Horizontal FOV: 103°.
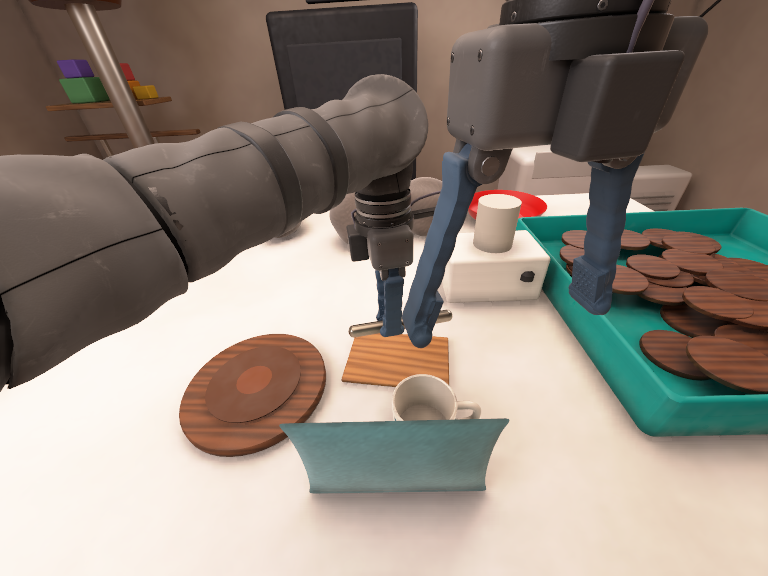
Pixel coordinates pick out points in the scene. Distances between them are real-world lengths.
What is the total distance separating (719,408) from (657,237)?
1.792 feet

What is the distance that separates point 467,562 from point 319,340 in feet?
1.314

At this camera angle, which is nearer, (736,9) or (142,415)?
(142,415)

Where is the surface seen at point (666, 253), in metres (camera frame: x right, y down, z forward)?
(0.636, -0.078, 0.694)

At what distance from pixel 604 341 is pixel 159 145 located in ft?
1.968

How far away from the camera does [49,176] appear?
119mm

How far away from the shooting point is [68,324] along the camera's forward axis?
0.117m

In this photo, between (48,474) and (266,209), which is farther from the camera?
(48,474)

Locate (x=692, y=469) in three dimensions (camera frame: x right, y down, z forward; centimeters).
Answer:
(39.0, 23.0, 39.0)

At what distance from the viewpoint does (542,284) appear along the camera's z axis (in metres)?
0.648

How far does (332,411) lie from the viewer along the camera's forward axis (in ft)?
1.578

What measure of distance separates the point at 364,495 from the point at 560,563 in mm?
221

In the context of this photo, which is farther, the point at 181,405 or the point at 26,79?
the point at 26,79

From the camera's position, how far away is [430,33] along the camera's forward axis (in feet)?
7.456

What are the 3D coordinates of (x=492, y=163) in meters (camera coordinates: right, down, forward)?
(0.053, -0.061, 0.150)

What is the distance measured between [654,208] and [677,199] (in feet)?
0.479

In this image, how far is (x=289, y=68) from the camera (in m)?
1.829

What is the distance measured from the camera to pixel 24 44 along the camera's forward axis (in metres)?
2.215

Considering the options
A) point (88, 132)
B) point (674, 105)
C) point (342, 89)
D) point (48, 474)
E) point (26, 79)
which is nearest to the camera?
point (674, 105)

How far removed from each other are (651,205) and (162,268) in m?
2.981

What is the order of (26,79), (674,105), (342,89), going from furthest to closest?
(26,79) → (342,89) → (674,105)

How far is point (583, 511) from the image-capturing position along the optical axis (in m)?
0.360

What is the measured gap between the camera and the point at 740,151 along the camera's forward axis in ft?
6.380
